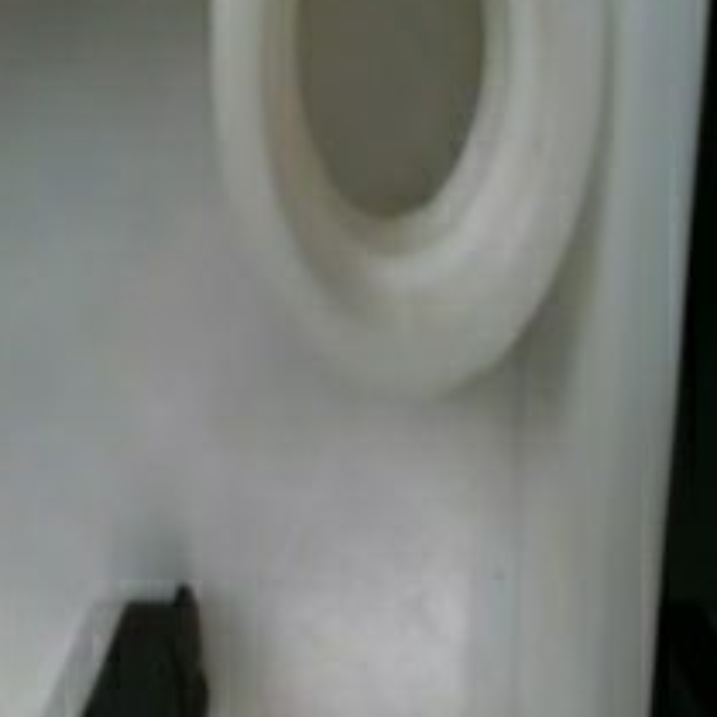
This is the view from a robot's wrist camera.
[request] Measure the surface at (255, 344) to the surface at (183, 437), straight line.
[reply] 0.5 inches
[request] Could you work out the distance between the surface at (190, 571) and the surface at (173, 478)?
[reply] 0.3 inches
[request] What distance separates the surface at (255, 344) from the camera?
[reply] 3.0 inches
[request] depth from camera for the surface at (530, 619)
[reply] 3.4 inches
[request] Distance of the surface at (530, 619) relative to the surface at (101, 279)?
[reply] 2.8 inches
[request] The surface at (166, 540) closer than 2 inches to the lens?
[reply] No
[request] Distance of the surface at (173, 478) from the lens?
[reply] 3.1 inches
